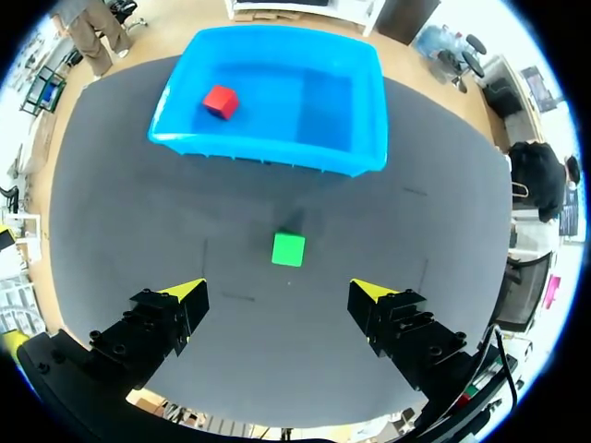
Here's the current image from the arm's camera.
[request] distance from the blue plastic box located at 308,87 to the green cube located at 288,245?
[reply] 20 cm or so.
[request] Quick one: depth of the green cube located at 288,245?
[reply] I'd say 19 cm.
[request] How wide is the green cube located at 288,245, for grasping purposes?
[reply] Around 3 cm across.
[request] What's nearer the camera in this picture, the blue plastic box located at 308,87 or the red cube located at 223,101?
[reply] The red cube, I think.
